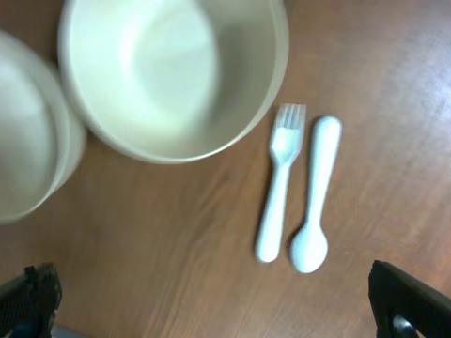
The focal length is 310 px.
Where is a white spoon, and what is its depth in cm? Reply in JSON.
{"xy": [308, 245], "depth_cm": 30.2}
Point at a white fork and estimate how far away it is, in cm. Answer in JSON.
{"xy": [287, 131], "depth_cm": 28.4}
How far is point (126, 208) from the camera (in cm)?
33.1
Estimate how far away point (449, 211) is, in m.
0.283
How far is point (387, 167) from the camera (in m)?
0.283
